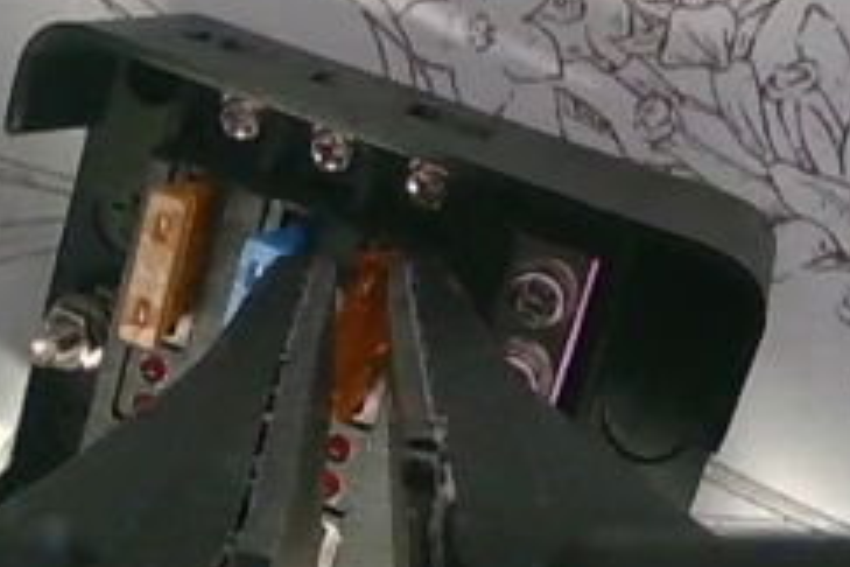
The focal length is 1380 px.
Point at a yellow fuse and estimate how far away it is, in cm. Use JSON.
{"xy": [173, 222], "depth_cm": 16.0}
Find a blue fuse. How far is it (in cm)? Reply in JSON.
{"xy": [267, 246], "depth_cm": 15.9}
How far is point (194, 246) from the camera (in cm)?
16.3
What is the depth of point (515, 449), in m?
0.091
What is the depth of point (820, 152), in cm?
16.4
